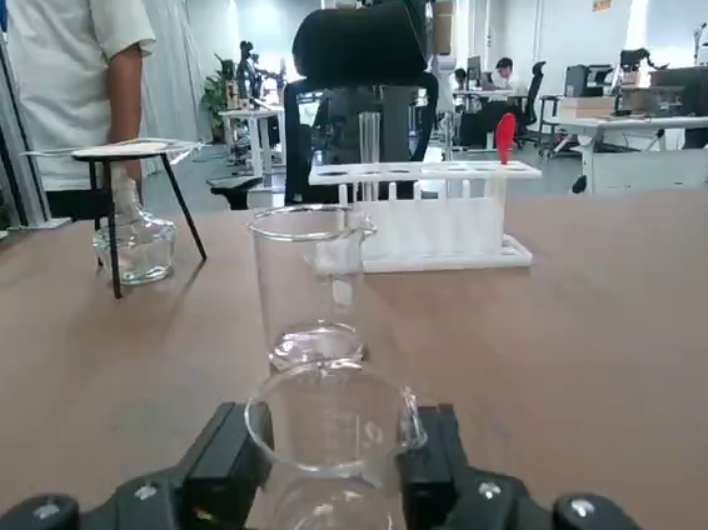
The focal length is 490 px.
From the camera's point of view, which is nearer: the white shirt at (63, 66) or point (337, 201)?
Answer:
the white shirt at (63, 66)
